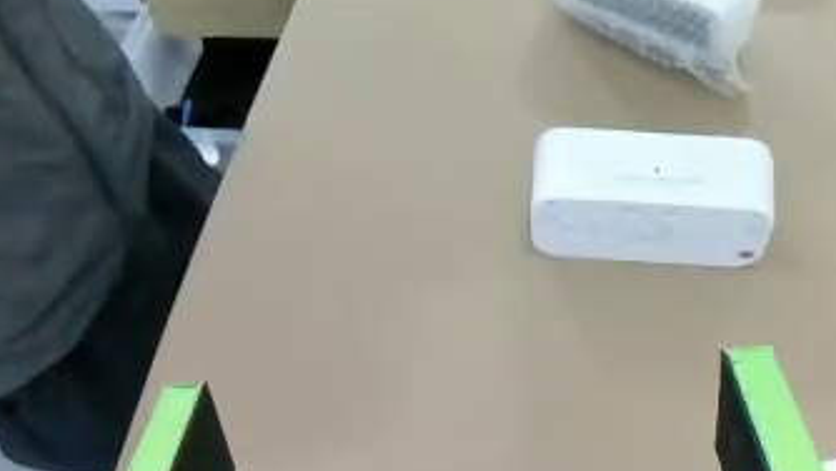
- the bare white clock @ [652, 199] measured length: 0.133 m
- the bare white clock @ [652, 199] camera range: 0.479 m
